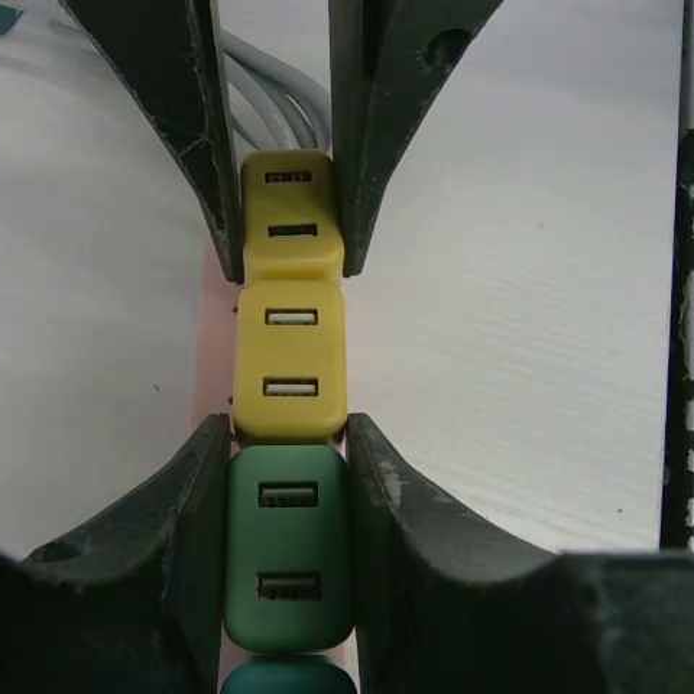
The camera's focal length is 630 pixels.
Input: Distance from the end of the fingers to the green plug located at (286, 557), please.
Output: Close to 36 millimetres.
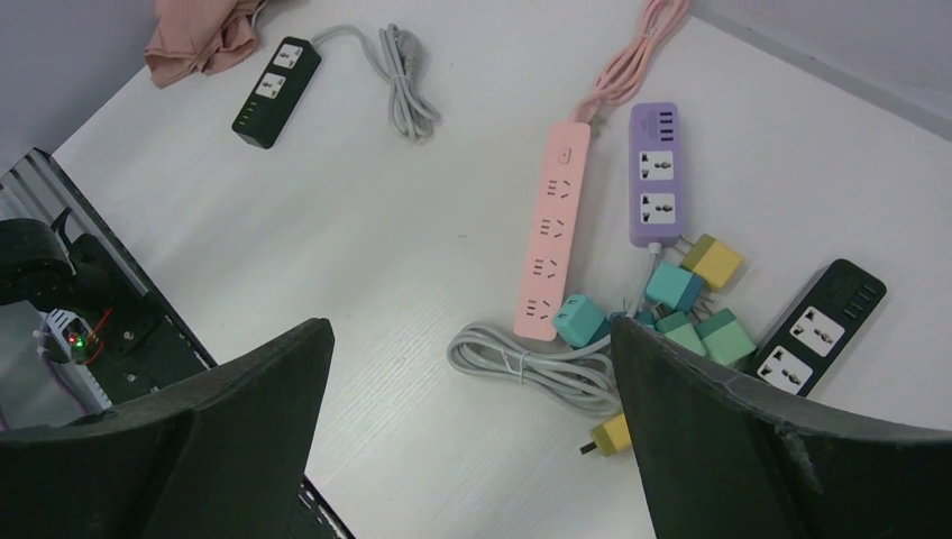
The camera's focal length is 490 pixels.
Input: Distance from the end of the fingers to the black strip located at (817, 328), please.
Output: Close to 414 millimetres.
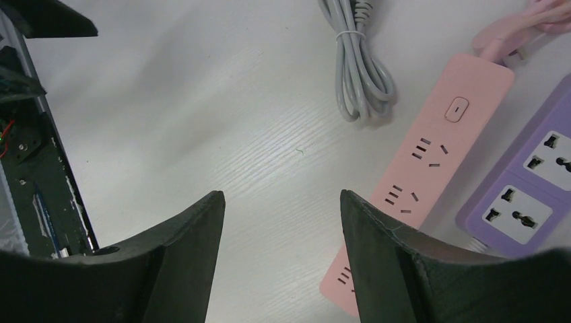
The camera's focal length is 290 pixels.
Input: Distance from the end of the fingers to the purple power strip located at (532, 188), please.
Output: Close to 199 millimetres.
